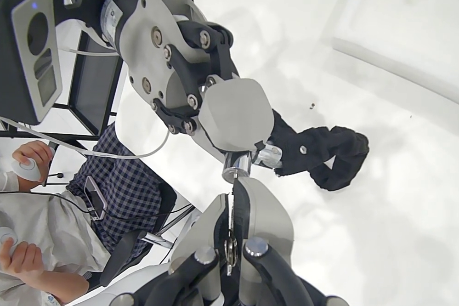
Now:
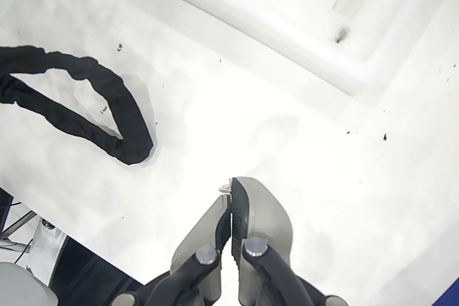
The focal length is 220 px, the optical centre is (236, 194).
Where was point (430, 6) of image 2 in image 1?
out of view
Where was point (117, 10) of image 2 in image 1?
[314, 76]
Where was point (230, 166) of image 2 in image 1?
[410, 211]
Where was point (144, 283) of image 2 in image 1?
hidden
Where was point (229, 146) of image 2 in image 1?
[411, 193]
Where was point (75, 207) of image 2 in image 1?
hidden
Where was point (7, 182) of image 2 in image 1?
[200, 202]
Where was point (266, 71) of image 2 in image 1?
out of view
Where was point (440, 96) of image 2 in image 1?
out of view
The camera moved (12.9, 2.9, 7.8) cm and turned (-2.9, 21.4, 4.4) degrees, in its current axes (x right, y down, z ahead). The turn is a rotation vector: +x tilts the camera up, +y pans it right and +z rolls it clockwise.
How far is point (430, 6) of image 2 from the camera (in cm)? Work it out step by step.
In image 1: out of view, so can't triangulate
Depth by eye: about 20.9 cm
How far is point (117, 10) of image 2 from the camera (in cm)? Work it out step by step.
In image 1: (314, 76)
Lens distortion: too large to triangulate
Depth by eye: about 26.2 cm
